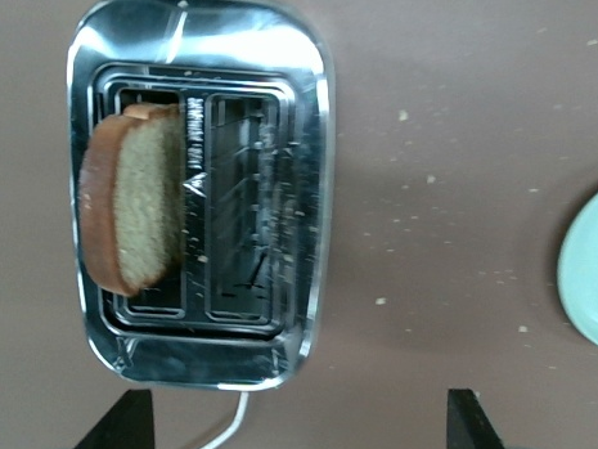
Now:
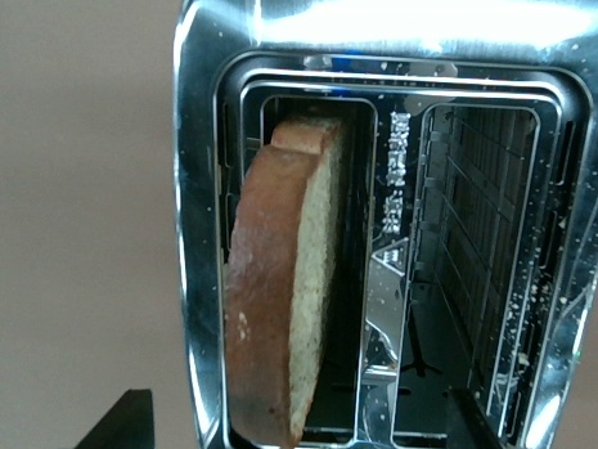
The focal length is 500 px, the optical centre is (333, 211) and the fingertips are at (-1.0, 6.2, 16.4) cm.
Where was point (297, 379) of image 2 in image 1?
[127, 246]
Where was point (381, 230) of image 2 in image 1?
[188, 168]
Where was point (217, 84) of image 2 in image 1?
[92, 80]
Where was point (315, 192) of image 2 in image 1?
[142, 139]
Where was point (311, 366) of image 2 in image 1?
[149, 254]
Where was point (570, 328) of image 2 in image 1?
[310, 234]
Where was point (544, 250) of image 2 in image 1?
[285, 182]
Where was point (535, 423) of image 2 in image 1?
[297, 299]
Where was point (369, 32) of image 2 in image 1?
[173, 54]
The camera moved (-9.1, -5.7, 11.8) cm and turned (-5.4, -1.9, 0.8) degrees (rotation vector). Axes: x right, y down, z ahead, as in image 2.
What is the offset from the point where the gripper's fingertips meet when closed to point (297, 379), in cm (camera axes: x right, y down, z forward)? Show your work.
Same point in image 1: (127, 246)
Lens distortion: small
Corrected for the turn = (127, 246) rotated by (5.4, 1.9, -0.8) degrees = (147, 201)
Shift in y = 201 - 379 = -178 px
Pixels from centre = 201 - 211 = -10 px
Depth = (focal length * move down - pixels from centre * move ahead) / shift = (500 * (-5.7) - (-10) * 11.8) / (-178) = (-2850 - (-118)) / (-178) = -2732 / (-178) = 15.3 cm
Right of the camera = (x - centre x) * depth / focal length = (297 - 333) * 15.3 / 500 = -1.1 cm
Down from the camera = (y - centre y) * depth / focal length = (379 - 211) * 15.3 / 500 = 5.1 cm
Offset = (right, down, depth) - fingertips = (-1.1, 5.1, 15.3) - (-1.0, 6.2, 16.4) = (-0.1, -1.1, -1.1) cm
Between the fingers? maybe
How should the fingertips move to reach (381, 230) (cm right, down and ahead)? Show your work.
Same point in image 1: (188, 168)
Lens distortion: small
Corrected for the turn = (188, 168) rotated by (5.4, 1.9, -0.8) degrees = (203, 123)
Shift in x = 203 - 381 = -178 px
Pixels from centre = 203 - 333 = -130 px
Depth = (focal length * move right - pixels from centre * move ahead) / shift = (500 * (-9.1) - (-130) * 11.8) / (-178) = (-4550 - (-1534)) / (-178) = -3016 / (-178) = 16.9 cm
Right of the camera = (x - centre x) * depth / focal length = (381 - 333) * 16.9 / 500 = 1.6 cm
Down from the camera = (y - centre y) * depth / focal length = (230 - 211) * 16.9 / 500 = 0.6 cm
Offset = (right, down, depth) - fingertips = (1.6, 0.6, 16.9) - (-1.0, 6.2, 16.4) = (2.6, -5.6, 0.5) cm
Between the fingers? no
